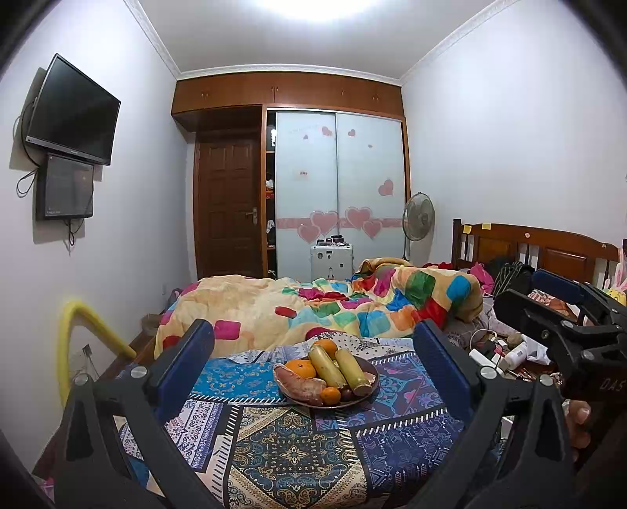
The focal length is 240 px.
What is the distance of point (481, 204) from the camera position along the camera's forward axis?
1.426 meters

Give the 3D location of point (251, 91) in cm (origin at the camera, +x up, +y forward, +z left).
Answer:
(166.1, 202.3, 65.1)

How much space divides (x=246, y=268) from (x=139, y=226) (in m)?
1.472

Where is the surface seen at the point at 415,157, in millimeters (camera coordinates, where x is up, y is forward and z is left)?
(1008, 2267, -1071)

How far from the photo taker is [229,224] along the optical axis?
2772 millimetres

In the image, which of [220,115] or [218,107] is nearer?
[218,107]

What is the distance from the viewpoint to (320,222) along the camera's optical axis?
7.747 feet

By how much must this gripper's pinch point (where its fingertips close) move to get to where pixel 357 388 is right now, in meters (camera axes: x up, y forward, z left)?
(-0.191, 0.221, -0.072)

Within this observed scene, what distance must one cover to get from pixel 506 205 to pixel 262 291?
5.158 feet

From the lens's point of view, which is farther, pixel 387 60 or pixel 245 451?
pixel 387 60

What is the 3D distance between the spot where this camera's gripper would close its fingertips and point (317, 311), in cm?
84.2

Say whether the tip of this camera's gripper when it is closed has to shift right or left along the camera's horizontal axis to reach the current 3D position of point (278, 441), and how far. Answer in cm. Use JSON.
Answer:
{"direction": "left", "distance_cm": 5.5}

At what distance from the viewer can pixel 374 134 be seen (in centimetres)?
230.9

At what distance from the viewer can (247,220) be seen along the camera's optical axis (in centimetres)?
279.1

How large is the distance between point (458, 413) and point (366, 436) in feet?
1.008

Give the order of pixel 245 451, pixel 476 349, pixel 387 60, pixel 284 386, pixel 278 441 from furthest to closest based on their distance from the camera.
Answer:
1. pixel 387 60
2. pixel 476 349
3. pixel 284 386
4. pixel 278 441
5. pixel 245 451

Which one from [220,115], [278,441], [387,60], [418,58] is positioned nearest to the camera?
[278,441]

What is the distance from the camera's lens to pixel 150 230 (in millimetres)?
1747

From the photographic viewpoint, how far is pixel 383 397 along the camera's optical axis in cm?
37.4

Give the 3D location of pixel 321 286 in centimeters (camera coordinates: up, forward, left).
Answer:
(-18.7, 134.5, -4.2)

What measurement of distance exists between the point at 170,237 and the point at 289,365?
7.624ft

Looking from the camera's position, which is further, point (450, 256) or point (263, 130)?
point (263, 130)

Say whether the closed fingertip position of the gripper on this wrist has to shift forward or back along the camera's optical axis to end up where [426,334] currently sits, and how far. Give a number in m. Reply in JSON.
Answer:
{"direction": "back", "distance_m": 0.026}

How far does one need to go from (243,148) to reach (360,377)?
2.893 meters

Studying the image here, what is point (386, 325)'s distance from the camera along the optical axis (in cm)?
79.0

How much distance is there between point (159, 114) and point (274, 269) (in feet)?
6.532

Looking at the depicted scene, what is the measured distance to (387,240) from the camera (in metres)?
2.453
